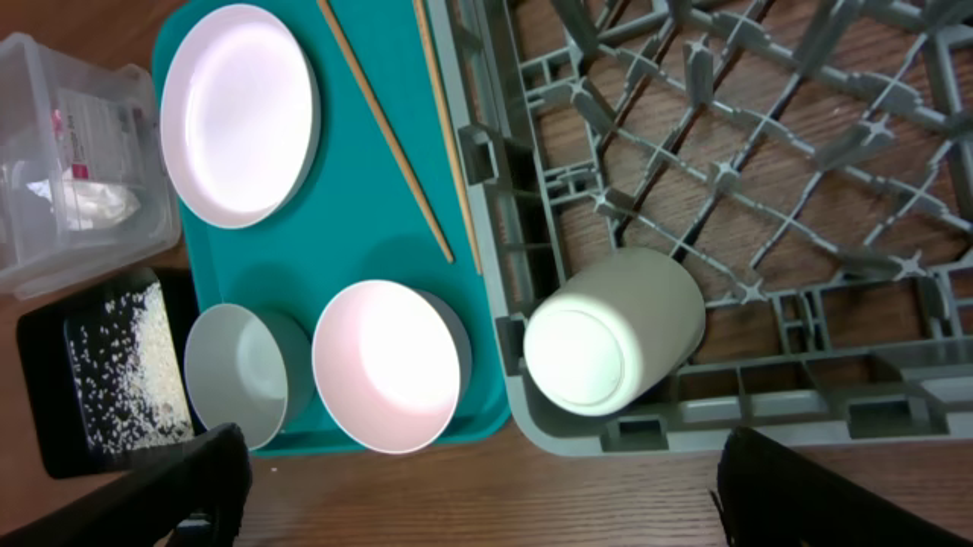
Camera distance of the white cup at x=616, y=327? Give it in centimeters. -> approx. 20.2 centimetres
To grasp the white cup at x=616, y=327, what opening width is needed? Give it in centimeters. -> approx. 5.8 centimetres
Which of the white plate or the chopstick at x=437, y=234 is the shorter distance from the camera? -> the chopstick
